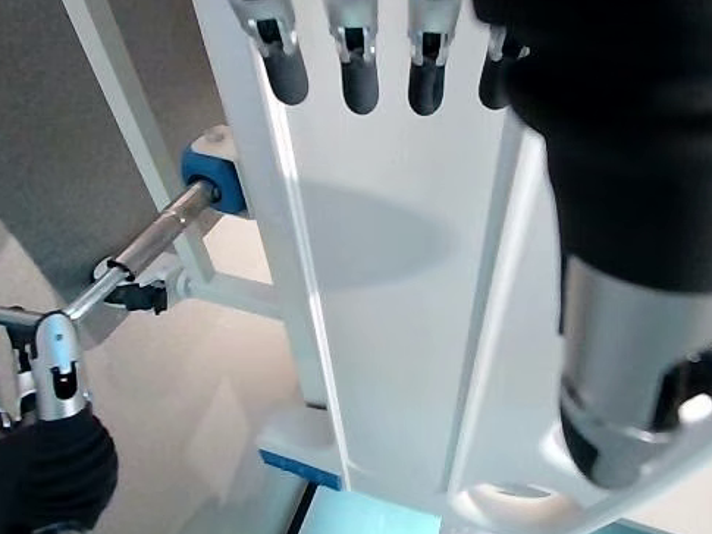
Prompt: Relative to the camera, is the spot at pixel column 210, row 415 nearer than the spot at pixel column 464, row 420?
Response: nope

Prompt: Relative to the camera, is the spot at pixel column 545, row 135 nearer than the spot at pixel column 483, row 311?
Response: yep

Prompt: Relative to the camera, is the spot at pixel column 65, row 261 nearer than the spot at pixel column 504, row 261?
Response: nope

Prompt: Kindly provide the distance between the spot at pixel column 210, row 415 and the spot at pixel column 483, row 311. [cm]
Response: 85.2 cm

